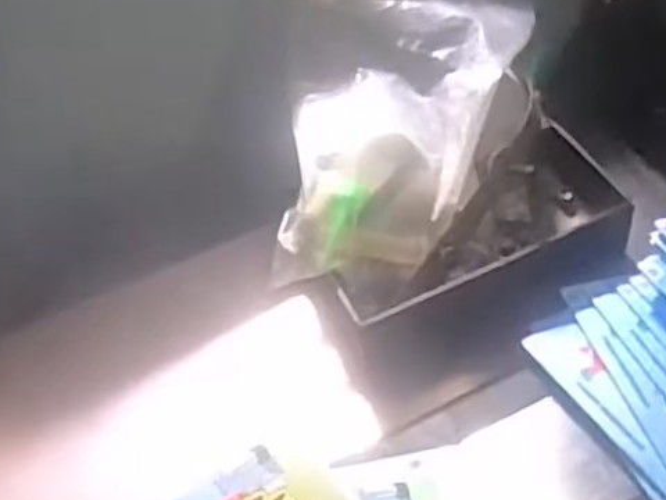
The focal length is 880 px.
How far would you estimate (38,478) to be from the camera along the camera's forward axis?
88.1 cm

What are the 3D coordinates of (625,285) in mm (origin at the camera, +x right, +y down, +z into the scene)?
(209, 25, 618)

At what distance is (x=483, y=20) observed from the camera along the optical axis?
26.58 inches

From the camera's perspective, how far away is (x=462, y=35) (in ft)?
2.135

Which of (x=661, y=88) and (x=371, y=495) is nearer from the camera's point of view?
(x=371, y=495)

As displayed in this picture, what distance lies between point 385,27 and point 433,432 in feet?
0.973

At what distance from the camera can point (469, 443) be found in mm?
579

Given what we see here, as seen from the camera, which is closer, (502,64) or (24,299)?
(502,64)

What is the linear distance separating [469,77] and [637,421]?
26.8 cm

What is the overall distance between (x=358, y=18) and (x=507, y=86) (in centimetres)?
12.5

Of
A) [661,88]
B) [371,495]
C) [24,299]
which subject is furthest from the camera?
[24,299]

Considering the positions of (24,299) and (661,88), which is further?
(24,299)

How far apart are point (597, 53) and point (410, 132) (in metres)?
0.233

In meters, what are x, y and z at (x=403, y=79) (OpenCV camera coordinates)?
(0.054, -0.128, 0.654)

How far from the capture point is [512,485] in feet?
1.825

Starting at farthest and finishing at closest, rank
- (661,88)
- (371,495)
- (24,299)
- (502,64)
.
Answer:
(24,299) > (661,88) > (502,64) > (371,495)

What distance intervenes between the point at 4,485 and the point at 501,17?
2.063 feet

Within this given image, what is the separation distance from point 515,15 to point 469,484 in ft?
1.185

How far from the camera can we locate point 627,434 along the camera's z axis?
0.554 meters

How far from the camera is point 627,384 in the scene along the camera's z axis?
574mm

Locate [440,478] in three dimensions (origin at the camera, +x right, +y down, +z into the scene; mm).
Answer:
(69, 142, 558)

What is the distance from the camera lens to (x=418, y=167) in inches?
24.53

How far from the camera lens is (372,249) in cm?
61.8
